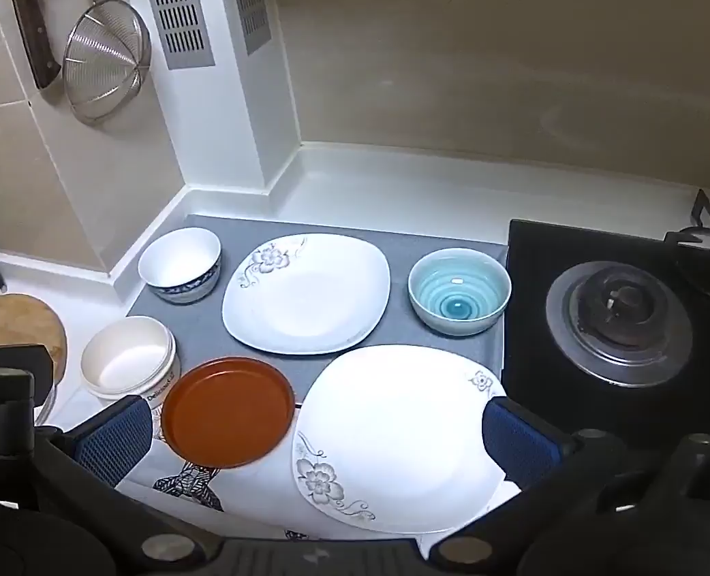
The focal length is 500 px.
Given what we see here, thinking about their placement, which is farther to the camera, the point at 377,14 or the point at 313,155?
the point at 313,155

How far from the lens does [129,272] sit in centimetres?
66.8

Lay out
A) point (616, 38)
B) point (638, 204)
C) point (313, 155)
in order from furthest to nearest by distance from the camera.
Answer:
point (313, 155) → point (638, 204) → point (616, 38)

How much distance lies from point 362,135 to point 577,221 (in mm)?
369

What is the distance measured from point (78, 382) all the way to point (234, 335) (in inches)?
8.87

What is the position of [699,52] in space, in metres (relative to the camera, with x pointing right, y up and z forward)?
(0.493, 0.326, 0.541)

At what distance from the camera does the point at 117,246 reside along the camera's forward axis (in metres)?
0.65

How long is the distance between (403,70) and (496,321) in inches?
15.41

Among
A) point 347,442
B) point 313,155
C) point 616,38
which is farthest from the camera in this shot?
point 313,155

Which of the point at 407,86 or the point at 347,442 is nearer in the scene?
the point at 347,442

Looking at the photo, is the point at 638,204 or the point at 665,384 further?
the point at 638,204

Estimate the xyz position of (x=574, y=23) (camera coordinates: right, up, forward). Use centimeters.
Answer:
(30.6, 35.7, 58.2)

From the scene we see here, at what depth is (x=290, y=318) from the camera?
2.060 feet

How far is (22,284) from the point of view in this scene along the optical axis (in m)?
0.72

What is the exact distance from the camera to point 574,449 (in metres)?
0.09

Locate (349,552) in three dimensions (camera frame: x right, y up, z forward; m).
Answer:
(0.000, -0.033, 0.058)

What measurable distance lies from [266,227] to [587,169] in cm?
51.2

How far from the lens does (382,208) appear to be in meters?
0.78

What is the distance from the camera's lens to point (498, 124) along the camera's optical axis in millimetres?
728

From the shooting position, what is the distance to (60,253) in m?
0.64

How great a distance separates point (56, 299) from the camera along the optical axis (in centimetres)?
69.4

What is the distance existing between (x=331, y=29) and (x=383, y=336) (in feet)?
1.48

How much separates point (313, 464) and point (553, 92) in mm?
593
